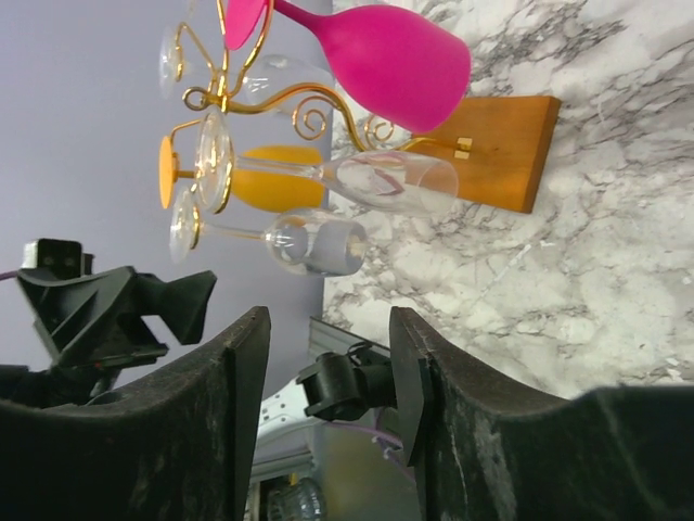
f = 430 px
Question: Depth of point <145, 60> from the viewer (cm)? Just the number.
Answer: 70.9

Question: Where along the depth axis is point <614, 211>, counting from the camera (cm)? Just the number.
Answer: 38.9

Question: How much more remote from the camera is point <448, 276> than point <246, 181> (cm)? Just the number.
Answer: 11.4

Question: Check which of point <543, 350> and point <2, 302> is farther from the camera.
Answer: point <2, 302>

